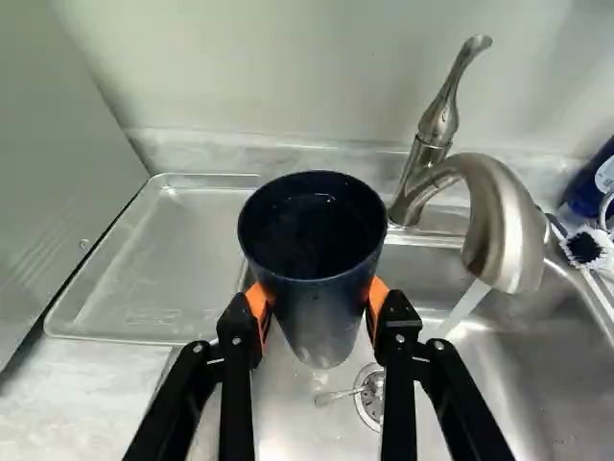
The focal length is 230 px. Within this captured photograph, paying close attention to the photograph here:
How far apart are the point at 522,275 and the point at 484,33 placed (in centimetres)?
34.1

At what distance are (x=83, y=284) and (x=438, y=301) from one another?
624 millimetres

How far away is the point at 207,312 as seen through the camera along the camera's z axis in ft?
0.99

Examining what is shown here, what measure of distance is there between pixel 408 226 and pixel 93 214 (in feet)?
1.62

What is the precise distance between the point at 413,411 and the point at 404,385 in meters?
0.01

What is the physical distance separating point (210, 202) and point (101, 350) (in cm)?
27.7

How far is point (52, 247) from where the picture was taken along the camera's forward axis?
11.19 inches

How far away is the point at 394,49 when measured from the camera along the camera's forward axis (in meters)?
0.32

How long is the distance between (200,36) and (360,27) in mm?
225

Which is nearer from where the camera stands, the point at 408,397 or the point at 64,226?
the point at 408,397

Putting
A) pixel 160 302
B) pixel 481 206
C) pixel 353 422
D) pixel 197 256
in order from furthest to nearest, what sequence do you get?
pixel 353 422, pixel 197 256, pixel 160 302, pixel 481 206

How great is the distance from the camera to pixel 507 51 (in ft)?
1.00

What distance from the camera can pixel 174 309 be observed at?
1.007ft

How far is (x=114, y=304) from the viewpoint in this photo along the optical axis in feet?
1.03

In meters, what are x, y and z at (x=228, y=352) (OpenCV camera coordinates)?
(-0.044, 0.057, 0.116)

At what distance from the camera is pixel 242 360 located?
0.370 feet

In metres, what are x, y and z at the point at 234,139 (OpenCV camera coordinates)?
(-0.150, -0.185, 0.423)

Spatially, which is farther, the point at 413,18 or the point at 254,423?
the point at 254,423

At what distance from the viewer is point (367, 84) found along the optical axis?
353mm

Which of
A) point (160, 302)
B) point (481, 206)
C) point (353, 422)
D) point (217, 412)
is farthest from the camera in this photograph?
point (353, 422)

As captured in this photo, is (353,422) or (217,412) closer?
(217,412)

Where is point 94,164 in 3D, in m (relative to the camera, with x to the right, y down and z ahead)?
(-0.326, -0.111, 0.333)

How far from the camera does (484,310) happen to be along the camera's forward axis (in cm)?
49.2
